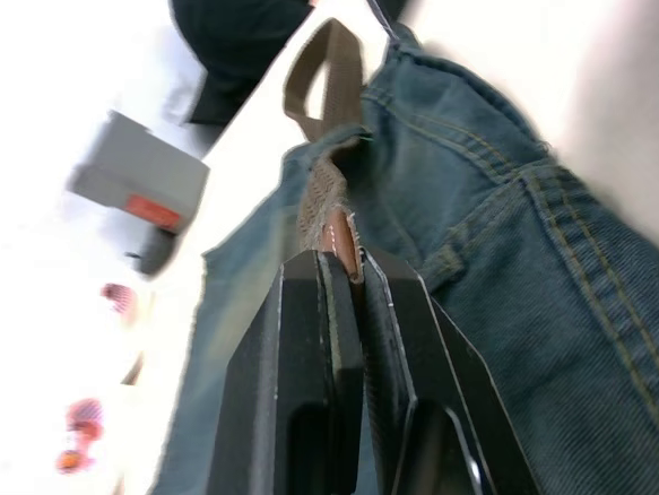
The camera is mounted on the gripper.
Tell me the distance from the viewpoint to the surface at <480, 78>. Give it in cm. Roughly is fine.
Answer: The camera is 22 centimeters from the surface at <480, 78>.
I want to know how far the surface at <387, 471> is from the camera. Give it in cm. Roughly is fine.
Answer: Depth: 6 centimeters.
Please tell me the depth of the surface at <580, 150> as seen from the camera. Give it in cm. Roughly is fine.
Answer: 16 centimeters or so.
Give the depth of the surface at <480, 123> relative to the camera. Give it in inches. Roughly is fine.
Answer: It's 8 inches away.
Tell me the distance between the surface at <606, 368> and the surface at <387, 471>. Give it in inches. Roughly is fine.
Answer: Around 3 inches, point to point.
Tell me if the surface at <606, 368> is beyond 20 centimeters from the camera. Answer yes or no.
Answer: No.
